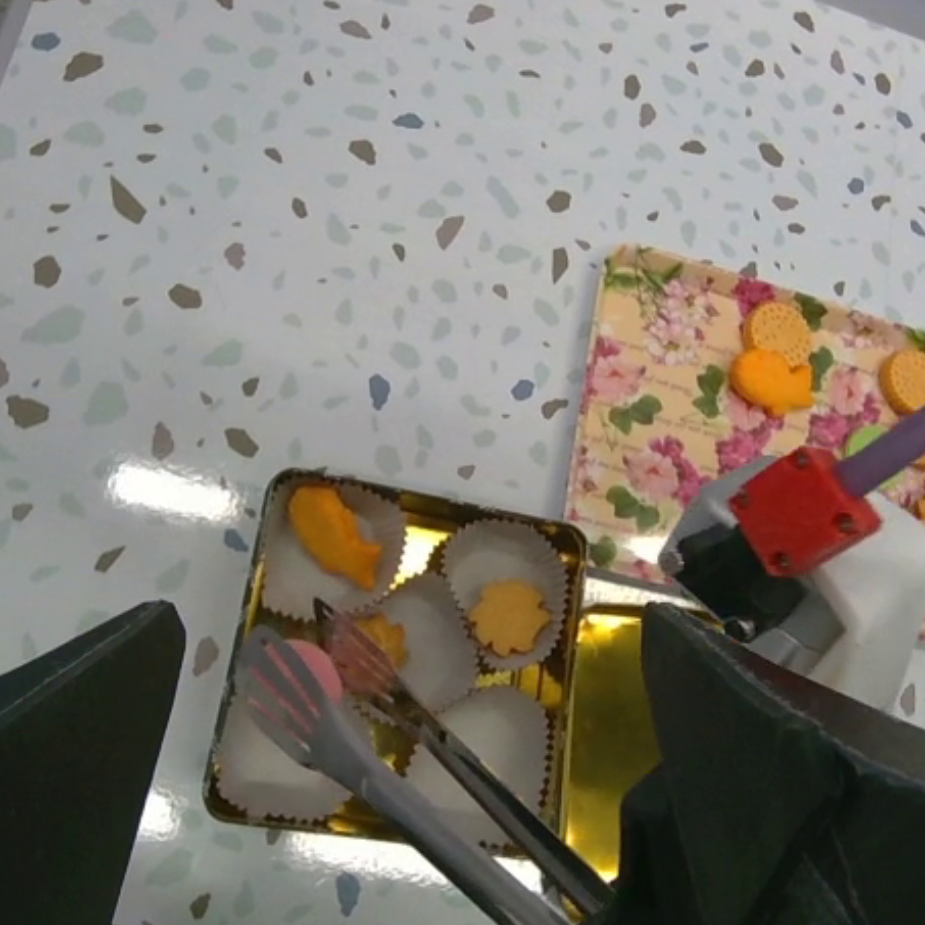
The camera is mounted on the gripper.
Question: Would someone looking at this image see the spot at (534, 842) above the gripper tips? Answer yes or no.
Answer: no

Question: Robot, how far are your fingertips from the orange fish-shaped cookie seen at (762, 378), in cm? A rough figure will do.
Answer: 42

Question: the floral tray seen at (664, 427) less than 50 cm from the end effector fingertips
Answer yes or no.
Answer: yes

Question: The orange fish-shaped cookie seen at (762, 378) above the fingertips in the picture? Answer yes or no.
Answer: yes

